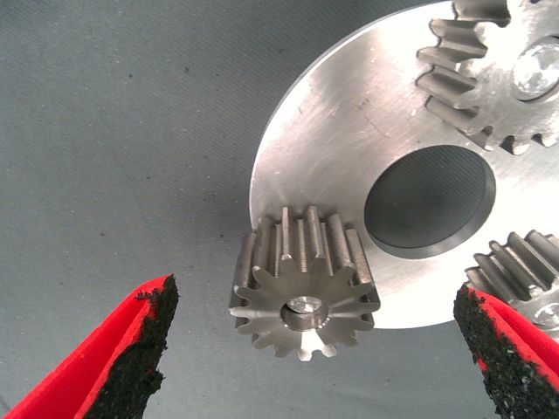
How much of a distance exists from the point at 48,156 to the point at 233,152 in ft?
0.225

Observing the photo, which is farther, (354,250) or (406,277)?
(406,277)

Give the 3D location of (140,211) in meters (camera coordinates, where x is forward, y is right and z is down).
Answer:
(0.138, -0.059, -0.001)

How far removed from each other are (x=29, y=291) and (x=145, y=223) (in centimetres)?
7.5

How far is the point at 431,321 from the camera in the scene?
16.4cm

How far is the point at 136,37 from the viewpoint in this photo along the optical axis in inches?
4.14

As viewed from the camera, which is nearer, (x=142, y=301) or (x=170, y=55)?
(x=142, y=301)

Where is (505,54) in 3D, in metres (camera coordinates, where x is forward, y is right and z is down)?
(0.078, 0.051, -0.037)

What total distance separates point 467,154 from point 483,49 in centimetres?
5.6

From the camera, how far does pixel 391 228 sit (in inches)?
5.62

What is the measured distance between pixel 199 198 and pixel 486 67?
0.102 m

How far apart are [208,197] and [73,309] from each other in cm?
9.7

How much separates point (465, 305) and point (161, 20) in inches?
4.77

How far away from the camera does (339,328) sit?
0.113 metres

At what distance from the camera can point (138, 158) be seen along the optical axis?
0.412 ft

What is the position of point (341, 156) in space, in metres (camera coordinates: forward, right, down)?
(0.113, 0.018, -0.019)

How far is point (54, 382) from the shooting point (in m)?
0.059

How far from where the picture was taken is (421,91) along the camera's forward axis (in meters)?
0.101

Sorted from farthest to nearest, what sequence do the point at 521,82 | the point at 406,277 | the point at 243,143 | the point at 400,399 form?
the point at 400,399, the point at 406,277, the point at 243,143, the point at 521,82

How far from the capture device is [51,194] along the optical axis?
133 millimetres

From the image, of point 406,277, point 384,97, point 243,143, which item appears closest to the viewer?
point 384,97

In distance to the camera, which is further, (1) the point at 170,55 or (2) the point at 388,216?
(2) the point at 388,216

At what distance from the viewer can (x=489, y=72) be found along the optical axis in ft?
0.263
